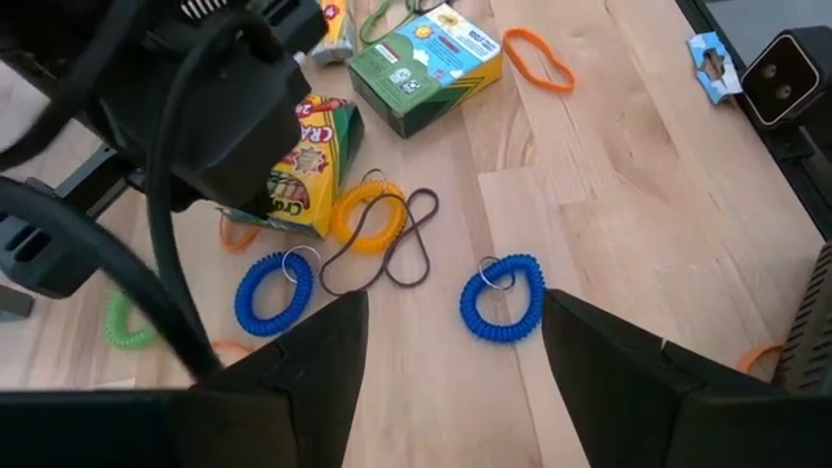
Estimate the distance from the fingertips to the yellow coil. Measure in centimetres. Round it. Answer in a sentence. It's 17 cm.
